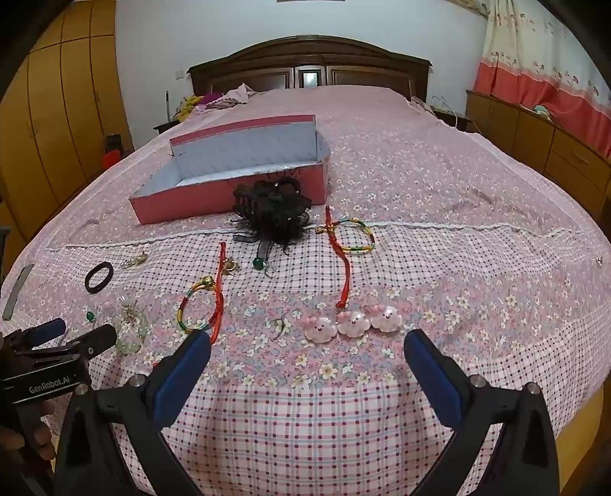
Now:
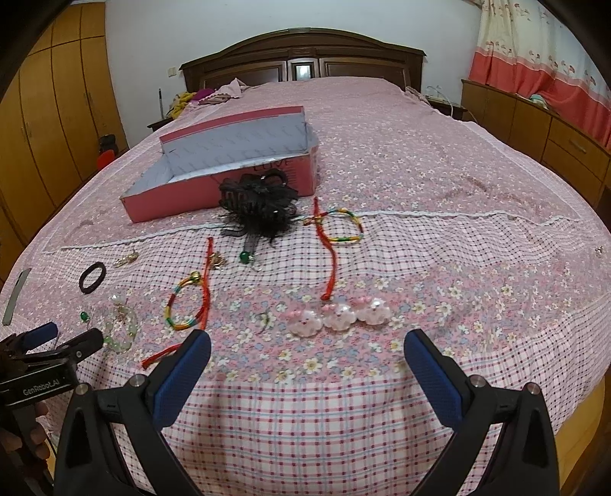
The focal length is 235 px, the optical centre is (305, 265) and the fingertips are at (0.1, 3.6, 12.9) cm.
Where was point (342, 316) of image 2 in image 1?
[357, 323]
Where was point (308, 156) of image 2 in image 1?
[321, 165]
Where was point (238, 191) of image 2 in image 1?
[252, 198]
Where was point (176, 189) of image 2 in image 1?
[187, 193]
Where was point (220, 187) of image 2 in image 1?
[235, 193]
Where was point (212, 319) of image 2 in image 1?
[226, 324]
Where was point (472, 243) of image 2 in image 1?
[478, 255]
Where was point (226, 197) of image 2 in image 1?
[240, 203]
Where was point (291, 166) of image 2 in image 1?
[304, 175]
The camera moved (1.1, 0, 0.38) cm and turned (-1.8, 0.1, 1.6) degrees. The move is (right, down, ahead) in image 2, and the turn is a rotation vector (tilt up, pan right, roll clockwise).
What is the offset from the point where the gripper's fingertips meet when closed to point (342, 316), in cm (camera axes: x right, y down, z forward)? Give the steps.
In image 1: (357, 323)
Lens distortion: small
Without the rotation = (357, 323) rotated by (1.8, -0.1, -1.6) degrees = (358, 314)
Parallax in x = 358 - 342 = 16 px
Pixels from centre = 358 - 305 = 53 px
Depth = (focal length * move right - pixels from centre * move ahead) / parallax = (235 * 1.1 - 53 * 0.38) / 16 = (258.5 - 20.14) / 16 = 238.36 / 16 = 14.9 cm
Right of the camera ~ 2.4 cm
Down from the camera ~ 3.4 cm
Offset = (right, down, depth) - fingertips = (2.4, 3.4, 14.9) - (0.1, 3.6, 12.9) = (2.3, -0.2, 2.0) cm
Would closing now pinch that exact spot? no
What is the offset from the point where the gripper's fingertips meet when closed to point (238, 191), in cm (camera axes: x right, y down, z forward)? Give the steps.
In image 1: (252, 198)
Lens distortion: too large to triangulate
Depth by eye ~ 21.0 cm
Right of the camera ~ -6.4 cm
Down from the camera ~ -7.0 cm
Offset = (right, down, depth) - fingertips = (-6.4, -7.0, 21.0) - (0.1, 3.6, 12.9) = (-6.5, -10.6, 8.1) cm
Would closing now pinch that exact spot? no
